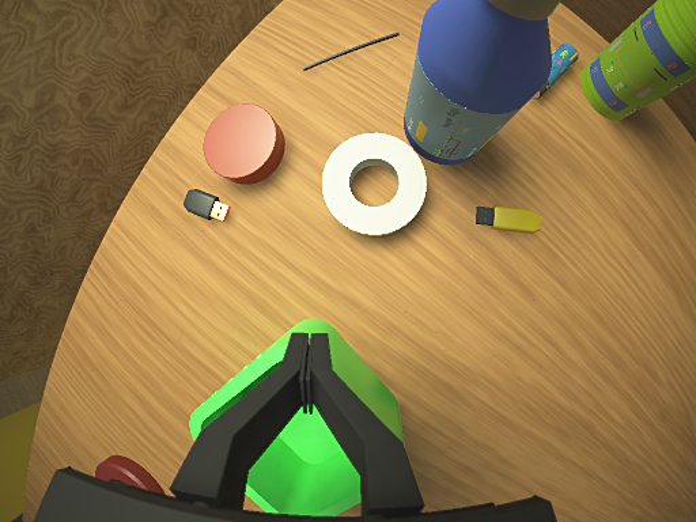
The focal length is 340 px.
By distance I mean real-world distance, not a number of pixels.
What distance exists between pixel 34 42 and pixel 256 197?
1.431 ft

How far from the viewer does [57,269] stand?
575 mm

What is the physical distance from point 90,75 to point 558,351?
0.701 meters

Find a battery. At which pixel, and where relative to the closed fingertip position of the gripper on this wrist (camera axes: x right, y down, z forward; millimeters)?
(559, 65), offset (177, -185, 77)

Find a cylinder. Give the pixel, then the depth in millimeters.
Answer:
(244, 144), 214 millimeters

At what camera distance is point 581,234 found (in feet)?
0.719

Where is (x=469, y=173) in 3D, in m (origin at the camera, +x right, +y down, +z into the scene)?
(0.086, -0.062, 0.225)

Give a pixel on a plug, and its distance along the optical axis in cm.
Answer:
[205,205], 23.2 cm

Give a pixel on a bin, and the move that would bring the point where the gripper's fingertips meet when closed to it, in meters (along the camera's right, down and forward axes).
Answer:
(306, 443), offset (-0.018, 0.108, 0.115)

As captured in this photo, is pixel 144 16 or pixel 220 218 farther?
pixel 144 16

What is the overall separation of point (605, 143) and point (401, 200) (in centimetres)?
18.8

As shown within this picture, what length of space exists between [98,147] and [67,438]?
1.657 feet

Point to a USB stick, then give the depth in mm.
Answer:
(509,219), 216 mm

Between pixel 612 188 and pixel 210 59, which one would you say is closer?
pixel 612 188

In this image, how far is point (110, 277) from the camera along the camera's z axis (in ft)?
0.823

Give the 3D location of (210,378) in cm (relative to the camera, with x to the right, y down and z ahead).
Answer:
(-10.9, 9.3, 24.5)

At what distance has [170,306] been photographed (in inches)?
9.68

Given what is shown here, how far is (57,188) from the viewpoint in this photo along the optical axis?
46.3 cm

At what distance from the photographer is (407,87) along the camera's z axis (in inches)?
8.94

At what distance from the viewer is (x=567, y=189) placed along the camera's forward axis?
0.719ft

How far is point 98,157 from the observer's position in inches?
20.34

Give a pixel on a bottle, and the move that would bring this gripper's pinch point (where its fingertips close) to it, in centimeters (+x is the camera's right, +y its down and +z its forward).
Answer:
(475, 72), offset (6.2, -10.5, -1.2)

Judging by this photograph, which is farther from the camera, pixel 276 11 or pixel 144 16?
pixel 144 16
